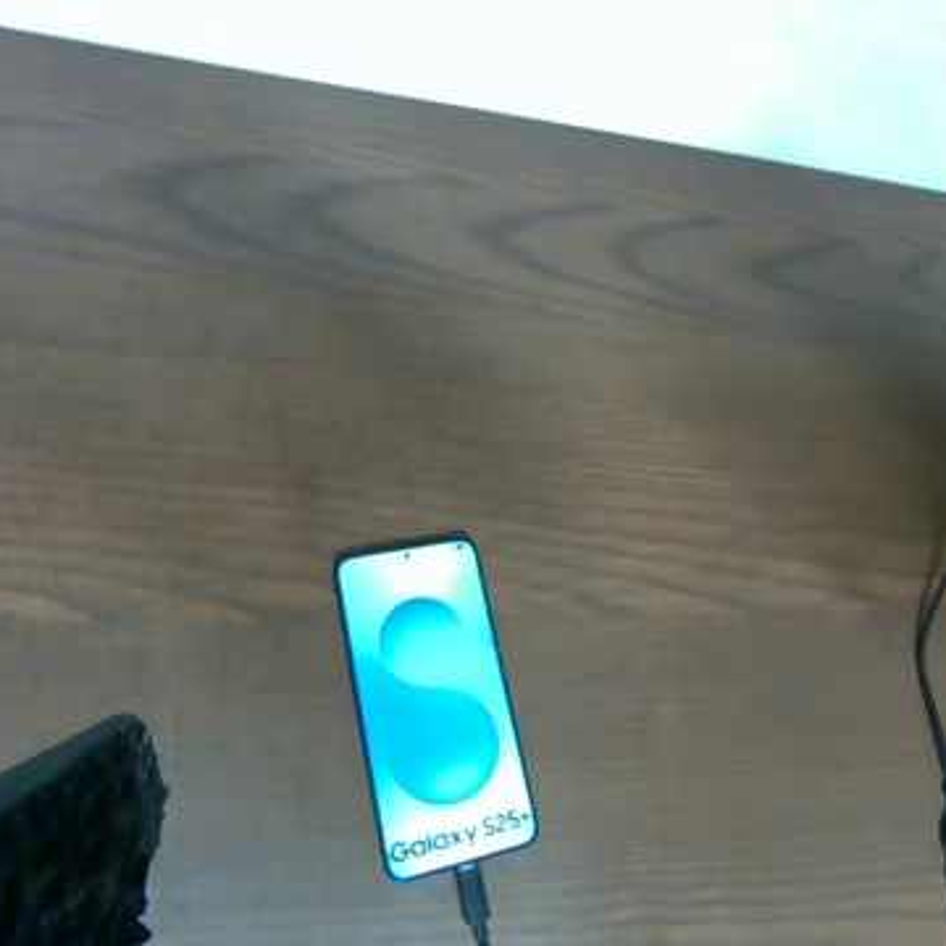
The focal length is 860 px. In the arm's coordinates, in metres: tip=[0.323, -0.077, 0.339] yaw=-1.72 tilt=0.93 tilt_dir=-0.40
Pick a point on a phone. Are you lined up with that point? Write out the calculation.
Phone: at (424, 660)
Spot straight below the gripper: (327, 842)
Error right in the picture: about 0.037 m
Error up in the picture: about 0.085 m
Picture right, in the arm's axes = (cos(yaw), sin(yaw)) = (cos(-1.72), sin(-1.72)) = (-0.149, -0.989)
Picture up, in the arm's axes = (-sin(yaw), cos(yaw)) = (0.989, -0.149)
Move = error right * picture right + error up * picture up = 0.037 * (-0.149, -0.989) + 0.085 * (0.989, -0.149) = (0.079, -0.049) m
New position = tip + move = (0.323, -0.077) + (0.079, -0.049) = (0.402, -0.126) m
Distance to move = sqrt(0.079^2 + (-0.049)^2) = 0.093 m
Lined up (within 0.02 m)? 0.093 >= 0.02, so no
